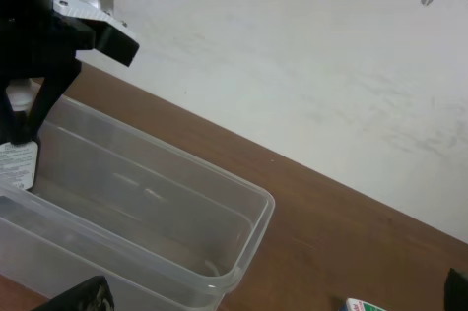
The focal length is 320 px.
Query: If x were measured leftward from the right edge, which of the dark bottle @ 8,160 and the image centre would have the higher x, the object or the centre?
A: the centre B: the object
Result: B: the object
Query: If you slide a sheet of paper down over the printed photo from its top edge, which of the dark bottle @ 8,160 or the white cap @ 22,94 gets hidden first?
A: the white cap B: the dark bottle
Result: A: the white cap
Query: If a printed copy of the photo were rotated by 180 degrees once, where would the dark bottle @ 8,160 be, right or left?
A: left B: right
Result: B: right
